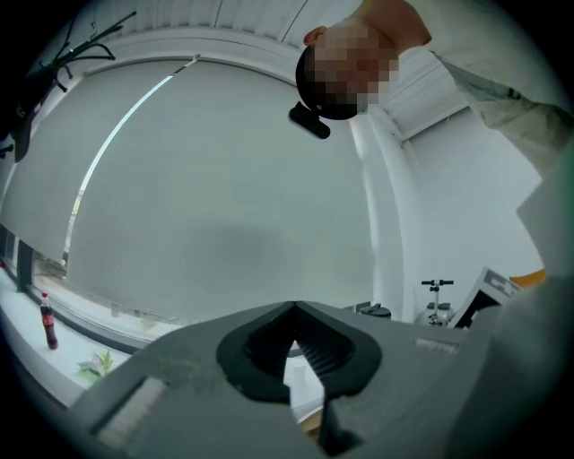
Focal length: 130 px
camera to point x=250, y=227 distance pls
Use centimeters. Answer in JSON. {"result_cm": 52}
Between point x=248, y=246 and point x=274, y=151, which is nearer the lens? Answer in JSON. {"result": "point x=248, y=246"}
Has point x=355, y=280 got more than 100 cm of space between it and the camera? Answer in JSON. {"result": false}
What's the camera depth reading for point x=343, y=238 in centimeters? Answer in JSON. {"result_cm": 74}
